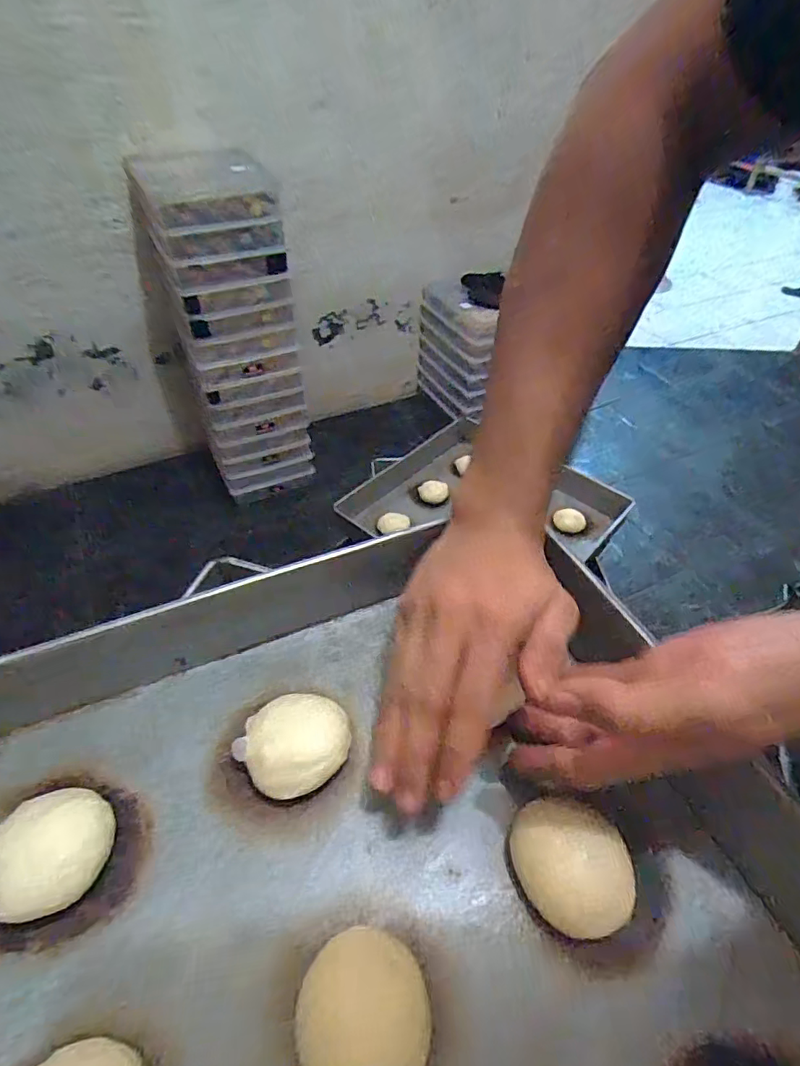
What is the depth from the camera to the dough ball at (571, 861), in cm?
27.2
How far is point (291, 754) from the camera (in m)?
0.295
